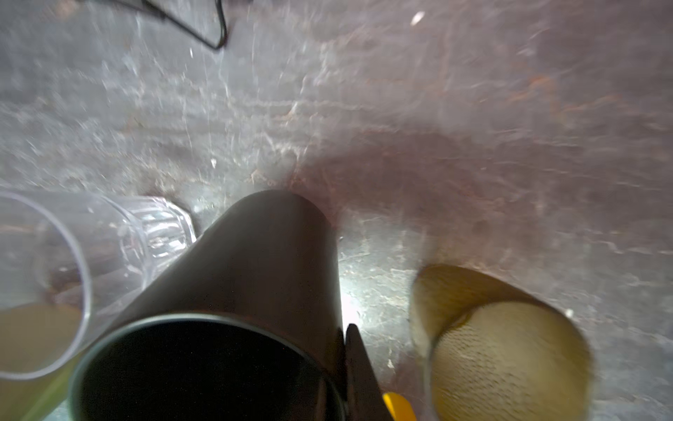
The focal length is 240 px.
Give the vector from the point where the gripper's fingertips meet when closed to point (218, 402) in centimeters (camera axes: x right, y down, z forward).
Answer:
(-5.1, 3.0, 0.9)

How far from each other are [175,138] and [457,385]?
237 millimetres

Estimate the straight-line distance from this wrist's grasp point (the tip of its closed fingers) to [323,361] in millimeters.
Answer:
35

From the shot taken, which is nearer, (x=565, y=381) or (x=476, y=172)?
(x=565, y=381)

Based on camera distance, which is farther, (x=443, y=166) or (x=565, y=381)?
(x=443, y=166)

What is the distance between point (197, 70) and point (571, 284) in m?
0.324

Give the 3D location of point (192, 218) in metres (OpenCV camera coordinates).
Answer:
(-0.114, 0.010, 0.194)

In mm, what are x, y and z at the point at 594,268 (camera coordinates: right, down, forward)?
(195, 43, 175)

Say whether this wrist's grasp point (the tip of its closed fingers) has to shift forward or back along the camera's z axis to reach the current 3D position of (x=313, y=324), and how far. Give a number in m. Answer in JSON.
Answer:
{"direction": "back", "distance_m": 0.028}

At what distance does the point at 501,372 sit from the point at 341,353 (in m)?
0.084

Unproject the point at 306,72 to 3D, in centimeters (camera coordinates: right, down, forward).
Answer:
(-1.9, -9.4, 17.8)

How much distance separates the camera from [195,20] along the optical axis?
0.591 ft

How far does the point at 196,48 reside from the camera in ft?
0.597

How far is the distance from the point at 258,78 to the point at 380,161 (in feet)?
0.363

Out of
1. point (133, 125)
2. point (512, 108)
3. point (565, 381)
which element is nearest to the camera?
point (565, 381)

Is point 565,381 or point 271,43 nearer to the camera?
point 565,381

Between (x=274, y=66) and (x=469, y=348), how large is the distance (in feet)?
0.670

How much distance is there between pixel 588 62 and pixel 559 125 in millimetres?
43

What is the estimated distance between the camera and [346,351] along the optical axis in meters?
0.079

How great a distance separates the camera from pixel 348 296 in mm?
191

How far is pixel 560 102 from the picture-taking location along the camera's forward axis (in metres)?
0.167

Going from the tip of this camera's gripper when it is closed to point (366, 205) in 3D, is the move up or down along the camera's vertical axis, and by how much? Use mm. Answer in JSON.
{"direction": "up", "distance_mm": 51}

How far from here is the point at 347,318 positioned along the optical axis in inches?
7.57

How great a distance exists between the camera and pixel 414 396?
19.3 centimetres

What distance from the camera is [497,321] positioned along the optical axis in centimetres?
10.5

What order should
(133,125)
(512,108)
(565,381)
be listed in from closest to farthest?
1. (565,381)
2. (512,108)
3. (133,125)

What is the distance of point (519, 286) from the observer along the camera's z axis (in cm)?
18.0
